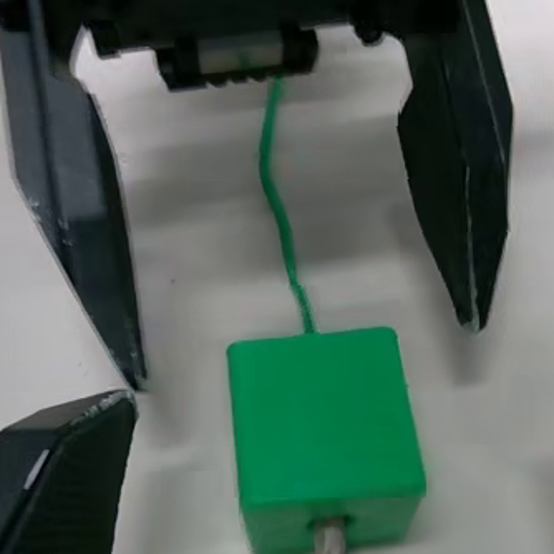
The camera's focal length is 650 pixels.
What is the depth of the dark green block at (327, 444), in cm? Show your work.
True size: about 3.0 cm
Edge pixels: (315, 334), (335, 515)
Apparent size = sqrt((335 - 315)^2 + (515 - 334)^2) = 182 px
Depth = focal length * true size / apparent size = 650 * 3.0 / 182 = 10.7 cm
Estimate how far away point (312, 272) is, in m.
0.15
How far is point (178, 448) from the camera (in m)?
0.13
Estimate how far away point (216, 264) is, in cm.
15.6
